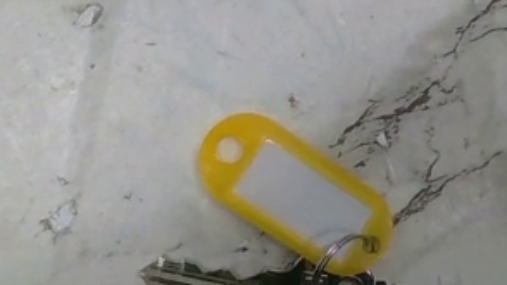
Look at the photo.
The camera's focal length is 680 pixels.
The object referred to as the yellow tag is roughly 1.9 inches long.
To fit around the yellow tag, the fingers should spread 0.9 inches.
